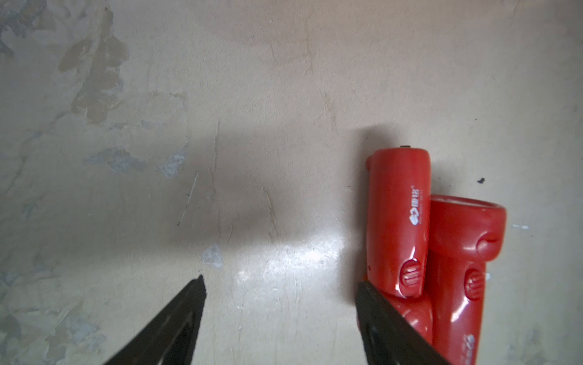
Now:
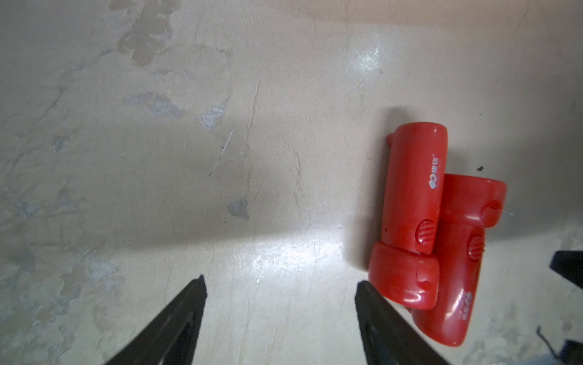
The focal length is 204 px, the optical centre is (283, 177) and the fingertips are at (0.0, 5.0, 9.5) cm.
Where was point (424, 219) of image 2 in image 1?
[407, 260]
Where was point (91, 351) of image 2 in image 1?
out of view
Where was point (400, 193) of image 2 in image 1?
[380, 229]
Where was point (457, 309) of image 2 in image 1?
[458, 354]
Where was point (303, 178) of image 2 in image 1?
[277, 216]
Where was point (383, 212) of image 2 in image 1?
[367, 246]
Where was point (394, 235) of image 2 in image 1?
[378, 277]
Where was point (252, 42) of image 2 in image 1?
[207, 80]
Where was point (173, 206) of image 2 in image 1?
[145, 260]
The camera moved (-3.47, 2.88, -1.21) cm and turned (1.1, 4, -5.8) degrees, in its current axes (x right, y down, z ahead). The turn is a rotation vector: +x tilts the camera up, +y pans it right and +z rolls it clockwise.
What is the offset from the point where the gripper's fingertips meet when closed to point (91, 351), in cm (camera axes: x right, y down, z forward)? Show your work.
Same point in image 1: out of view, so can't triangulate
Depth by eye ≈ 14.9 cm
Right of the camera ≈ -14.0 cm
Down from the camera ≈ 12.0 cm
From the fingertips = (right, down, depth) - fingertips = (-14.0, 12.0, 14.9) - (0.0, 5.0, 9.5) = (-14.0, 7.0, 5.4) cm
Between the fingers? no
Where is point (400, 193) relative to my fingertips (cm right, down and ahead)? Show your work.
Same point in image 1: (380, 229)
Lens distortion: small
Without the rotation = (380, 229) rotated by (-1.1, -4, 5.8) degrees = (358, 240)
Shift in y = 240 - 193 = 47 px
Pixels from centre = 240 - 177 = 63 px
Depth = (focal length · move down - pixels from centre · move ahead) / shift = (204 · 2.88 - 63 · (-1.21)) / 47 = (587.52 - (-76.23)) / 47 = 663.75 / 47 = 14.1 cm
Right of the camera = (x - centre x) · depth / focal length = (400 - 283) · 14.1 / 204 = 8.1 cm
Down from the camera = (y - centre y) · depth / focal length = (193 - 177) · 14.1 / 204 = 1.1 cm
From the fingertips = (right, down, depth) - fingertips = (8.1, 1.1, 14.1) - (0.0, 5.0, 9.5) = (8.1, -3.9, 4.6) cm
Between the fingers? no
